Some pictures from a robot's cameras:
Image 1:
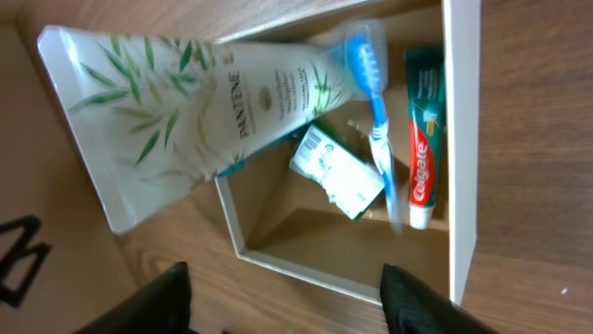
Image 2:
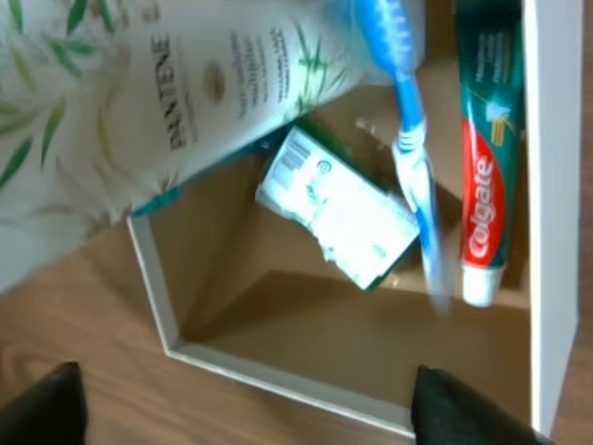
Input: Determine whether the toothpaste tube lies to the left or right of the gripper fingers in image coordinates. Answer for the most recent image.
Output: right
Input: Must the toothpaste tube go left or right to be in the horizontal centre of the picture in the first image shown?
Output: left
